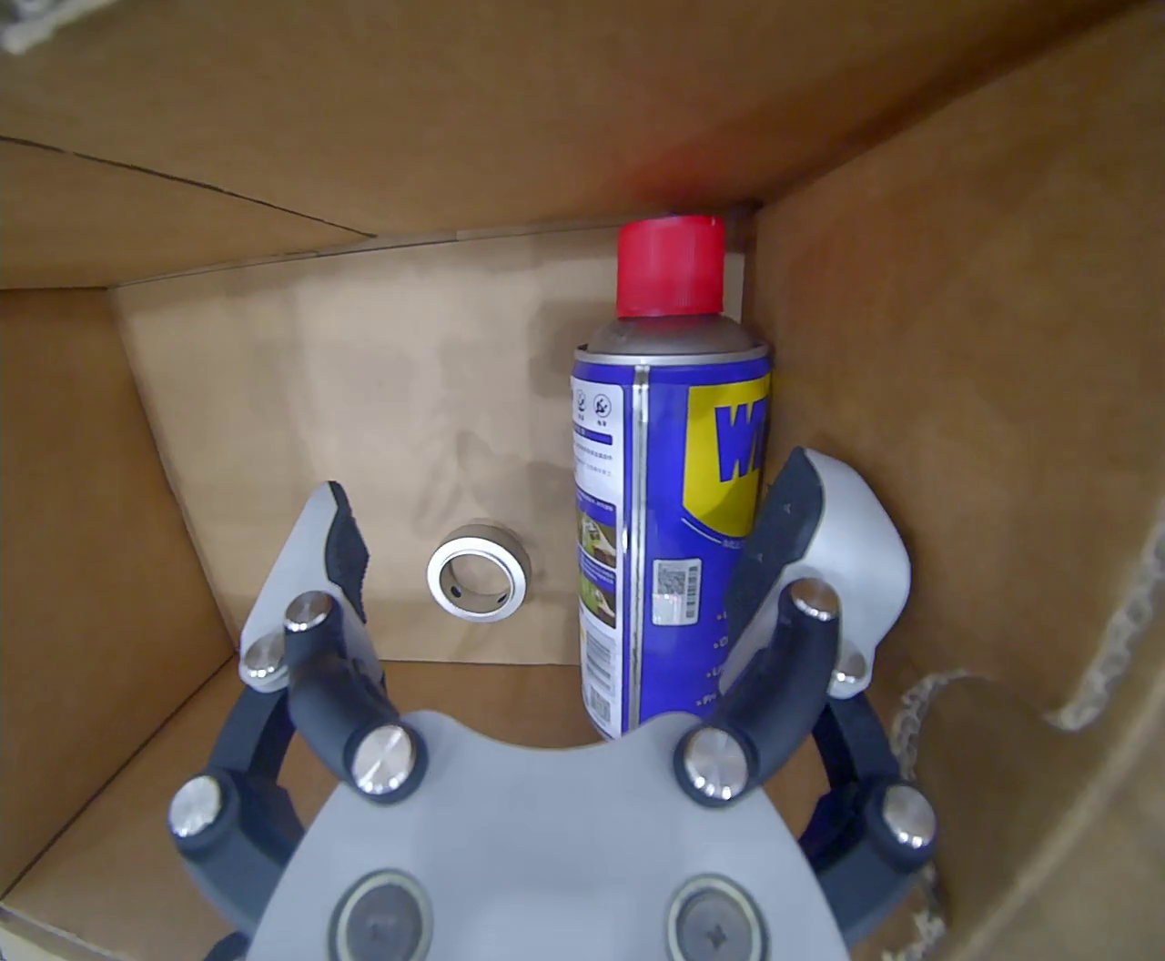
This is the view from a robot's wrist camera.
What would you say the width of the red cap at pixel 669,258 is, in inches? ~1.3 inches
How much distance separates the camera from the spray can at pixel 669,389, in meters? ~0.121 meters
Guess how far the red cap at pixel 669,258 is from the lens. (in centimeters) ~12.5 centimeters
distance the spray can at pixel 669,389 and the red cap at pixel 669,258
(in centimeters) ~4.0 centimeters
